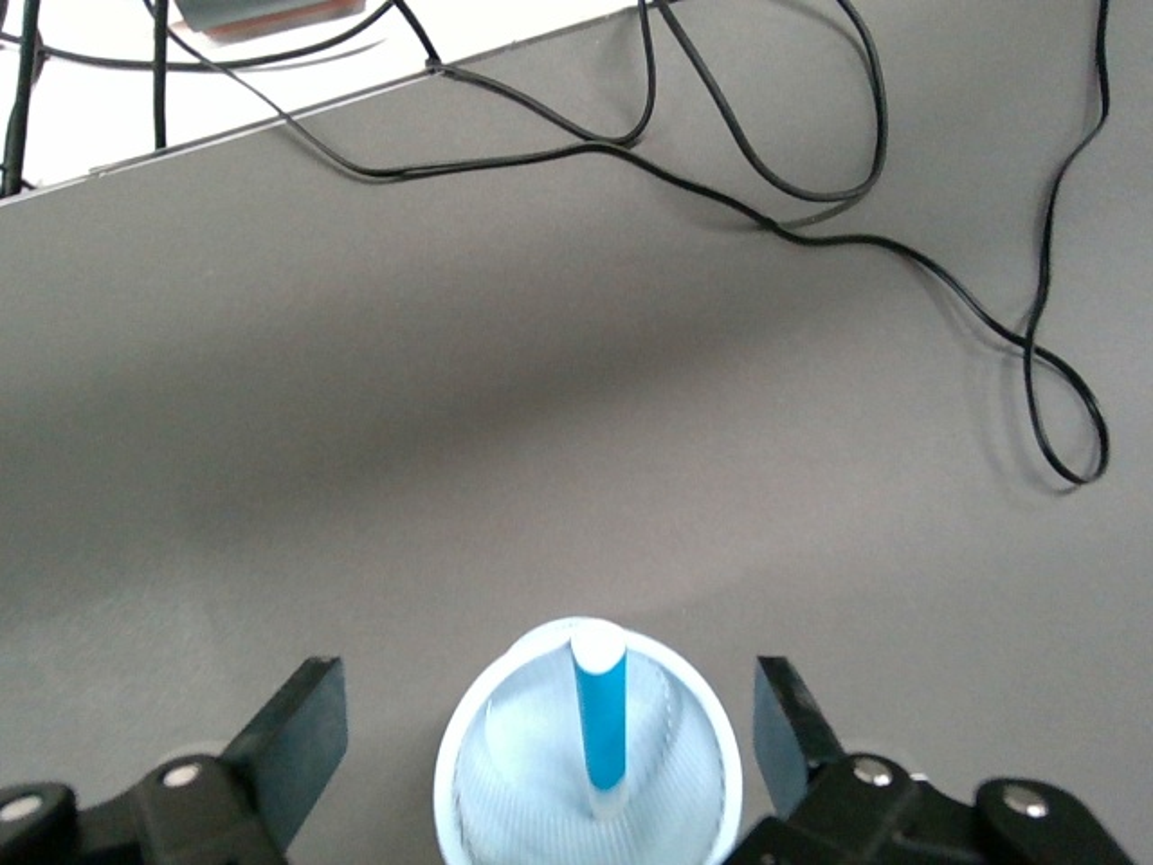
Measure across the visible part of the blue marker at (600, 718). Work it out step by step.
Physical size: about 1.4 cm
Endpoints: (581, 718), (626, 718)
Size in pixels = 626 - 581 = 45 px
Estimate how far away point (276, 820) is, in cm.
11.8
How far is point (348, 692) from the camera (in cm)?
29.1
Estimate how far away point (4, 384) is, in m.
0.308
